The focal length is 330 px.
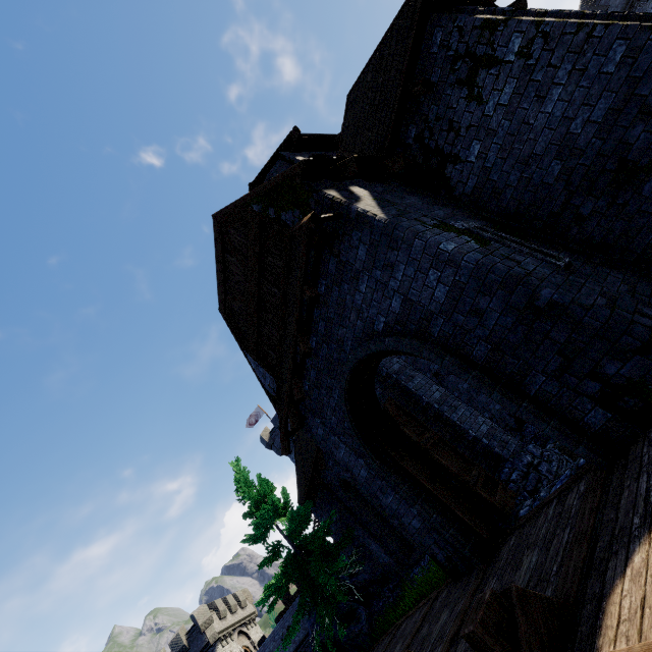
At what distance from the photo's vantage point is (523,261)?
14.5 feet

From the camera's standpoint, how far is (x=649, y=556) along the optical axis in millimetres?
2305

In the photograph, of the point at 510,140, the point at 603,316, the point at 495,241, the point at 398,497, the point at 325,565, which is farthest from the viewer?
the point at 325,565

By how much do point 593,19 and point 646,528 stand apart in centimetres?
717

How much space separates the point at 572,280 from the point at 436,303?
5.42ft

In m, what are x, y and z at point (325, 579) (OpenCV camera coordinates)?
(-0.02, 9.63, 12.40)

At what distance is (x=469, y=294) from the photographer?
4426 millimetres

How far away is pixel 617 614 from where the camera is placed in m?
2.22

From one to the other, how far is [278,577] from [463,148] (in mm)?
15807

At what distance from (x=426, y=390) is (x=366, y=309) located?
5047 millimetres

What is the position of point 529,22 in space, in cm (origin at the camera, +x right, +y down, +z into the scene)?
(330, -492, 529)

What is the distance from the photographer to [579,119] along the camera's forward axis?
5270mm

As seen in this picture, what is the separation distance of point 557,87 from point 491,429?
774 cm

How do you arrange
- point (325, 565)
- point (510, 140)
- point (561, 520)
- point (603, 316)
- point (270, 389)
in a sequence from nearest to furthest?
1. point (603, 316)
2. point (561, 520)
3. point (510, 140)
4. point (270, 389)
5. point (325, 565)

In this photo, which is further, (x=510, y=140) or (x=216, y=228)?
(x=216, y=228)

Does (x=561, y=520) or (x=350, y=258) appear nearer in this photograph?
(x=561, y=520)

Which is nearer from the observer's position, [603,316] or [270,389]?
[603,316]

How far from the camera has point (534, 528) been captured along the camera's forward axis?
477 cm

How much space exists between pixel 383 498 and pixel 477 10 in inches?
400

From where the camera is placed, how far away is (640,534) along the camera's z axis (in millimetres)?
2553

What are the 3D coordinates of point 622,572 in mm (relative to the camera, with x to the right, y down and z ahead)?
(2249, 1863, 2469)

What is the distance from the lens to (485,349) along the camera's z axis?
4.59 metres

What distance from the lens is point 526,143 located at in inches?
230
